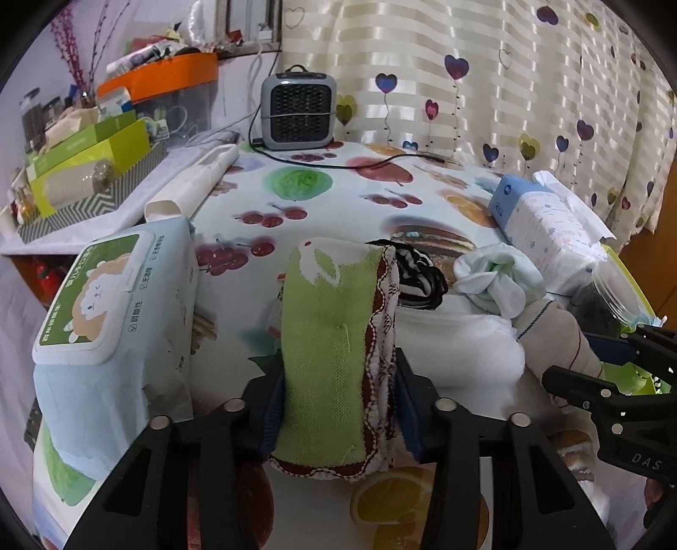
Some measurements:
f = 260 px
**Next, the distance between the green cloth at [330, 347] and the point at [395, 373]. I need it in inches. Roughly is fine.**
My estimate is 1 in.

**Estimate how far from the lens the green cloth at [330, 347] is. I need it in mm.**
99 mm from the camera.

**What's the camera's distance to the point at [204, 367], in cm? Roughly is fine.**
Roughly 14 cm.

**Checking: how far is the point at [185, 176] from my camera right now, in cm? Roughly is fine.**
That's 23 cm.

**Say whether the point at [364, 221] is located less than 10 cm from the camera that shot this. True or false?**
false

